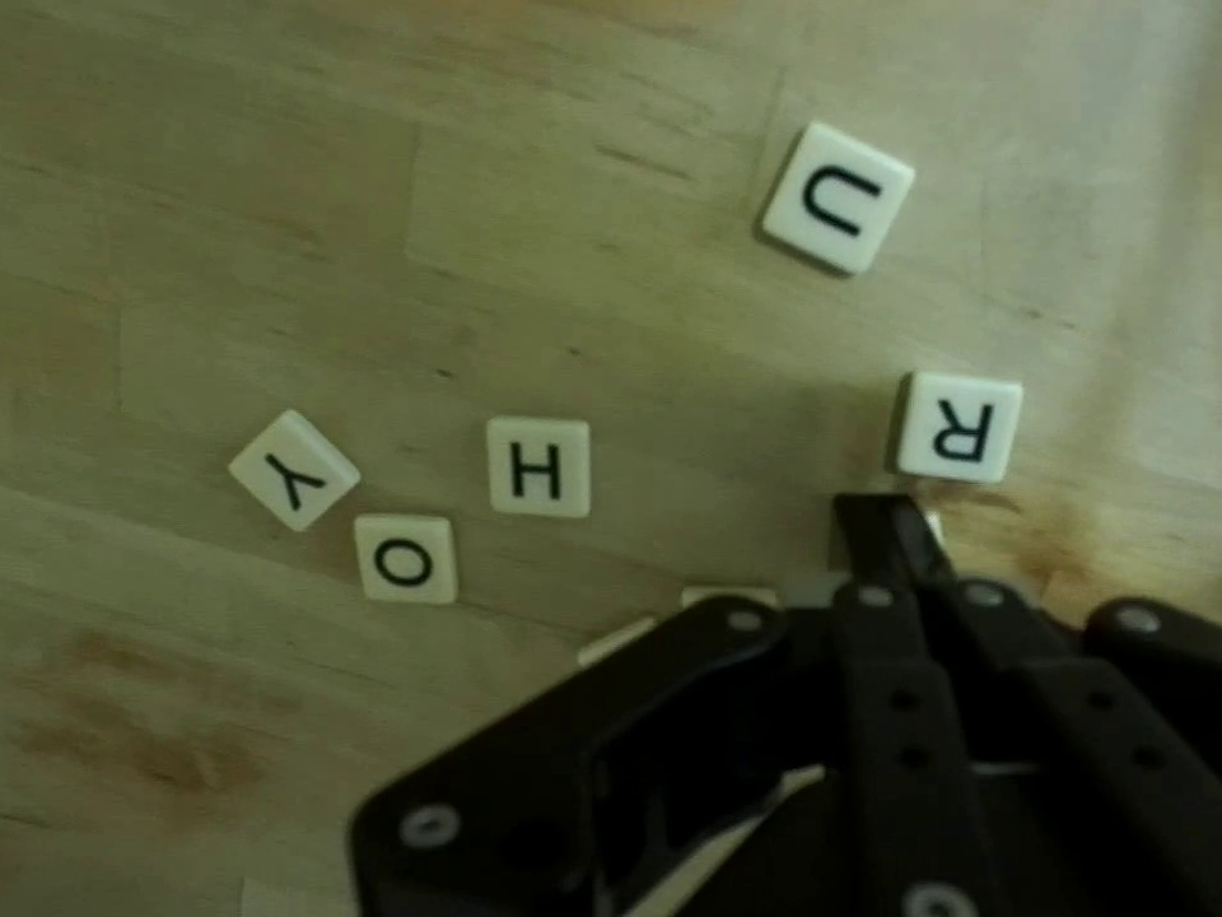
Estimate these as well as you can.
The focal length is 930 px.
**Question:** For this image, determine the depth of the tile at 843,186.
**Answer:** About 148 mm

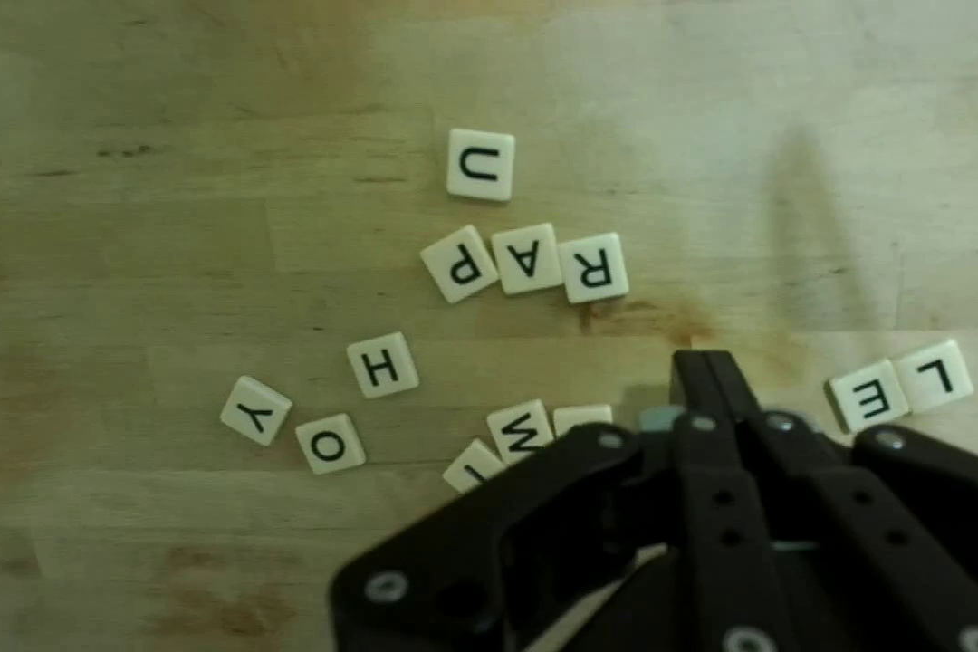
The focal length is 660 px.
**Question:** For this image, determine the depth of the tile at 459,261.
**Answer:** About 201 mm

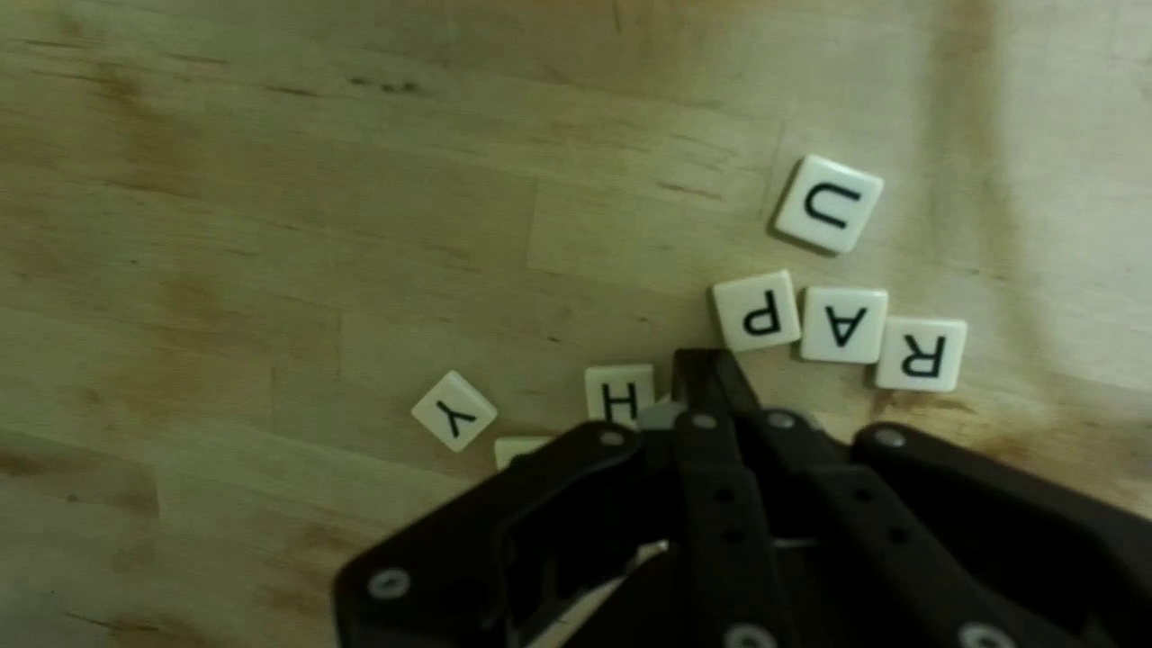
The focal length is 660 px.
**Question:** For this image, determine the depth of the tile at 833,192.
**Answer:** About 152 mm

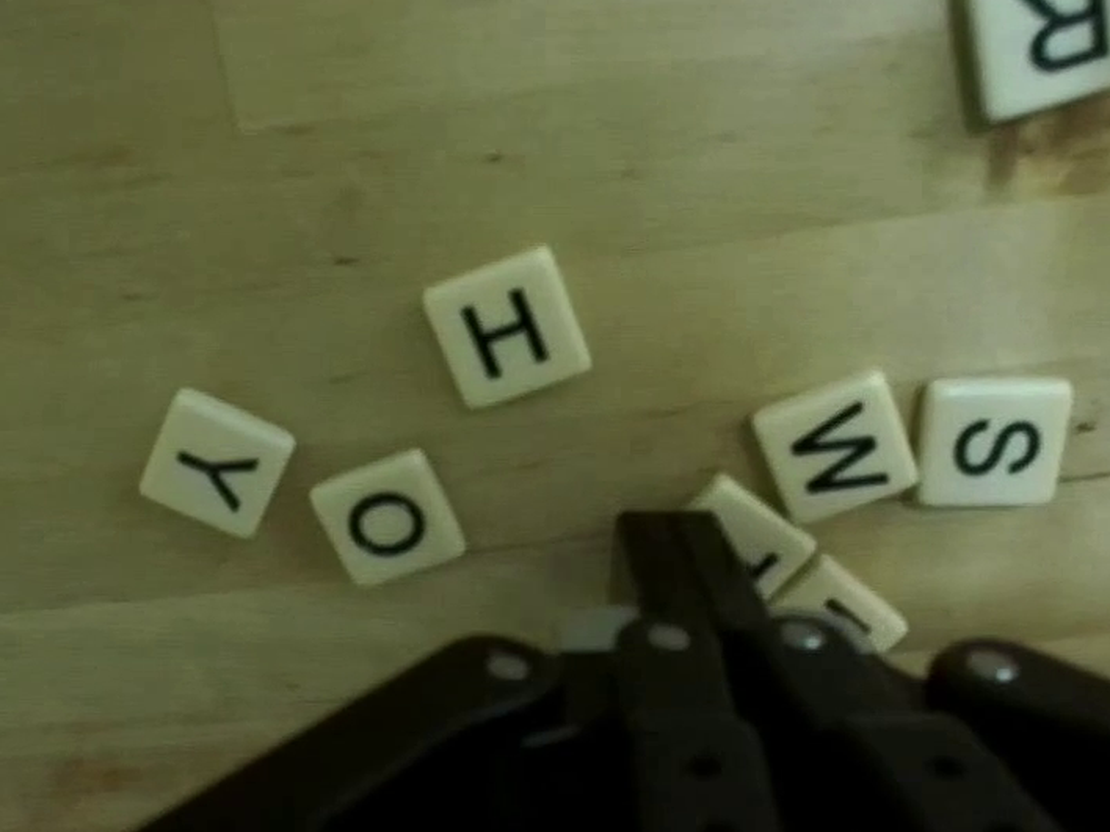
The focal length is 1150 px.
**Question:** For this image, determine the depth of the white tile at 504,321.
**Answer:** About 157 mm

